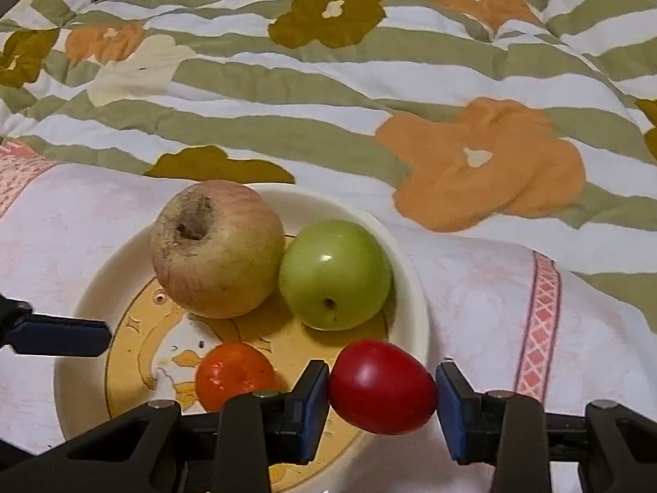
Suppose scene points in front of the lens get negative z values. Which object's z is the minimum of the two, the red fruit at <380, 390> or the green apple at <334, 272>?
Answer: the green apple
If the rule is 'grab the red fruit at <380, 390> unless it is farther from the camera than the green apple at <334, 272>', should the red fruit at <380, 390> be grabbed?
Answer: yes
